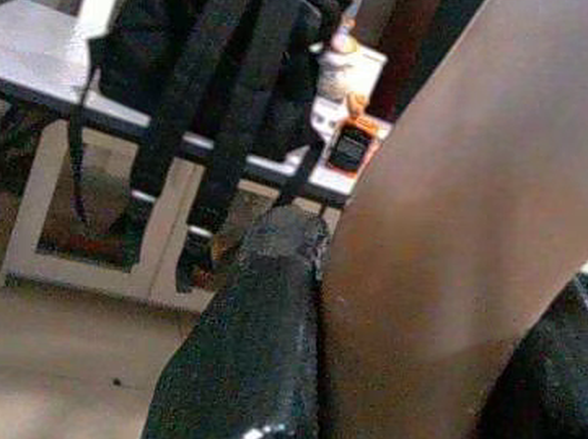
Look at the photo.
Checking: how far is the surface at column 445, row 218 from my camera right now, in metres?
0.061
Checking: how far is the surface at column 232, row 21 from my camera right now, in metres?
0.738
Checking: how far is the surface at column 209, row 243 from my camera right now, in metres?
0.789
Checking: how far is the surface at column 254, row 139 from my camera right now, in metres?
0.782
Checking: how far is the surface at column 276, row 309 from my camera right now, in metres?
0.067
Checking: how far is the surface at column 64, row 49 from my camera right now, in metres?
0.989
